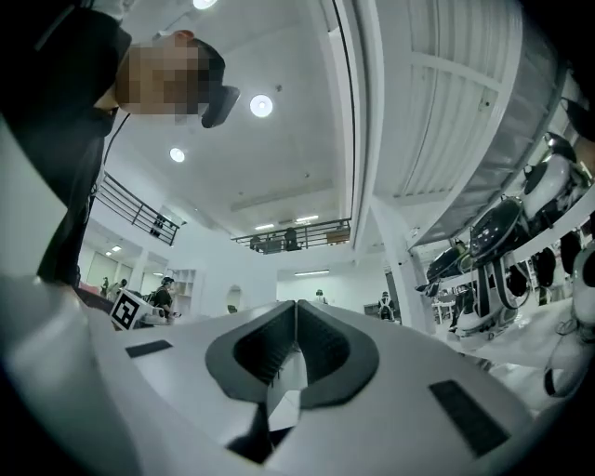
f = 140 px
sensor-to-point 402,312 distance: 1.1 meters
point 297,278 depth estimate: 5.1 meters
deeper object, point 334,191 vs point 381,251: Point 334,191
distance camera to point 383,210: 1.5 meters
camera depth of point 334,143: 4.1 meters
point 184,203 observed depth: 5.6 meters
point 184,203 to point 381,251 straight line: 8.3 meters
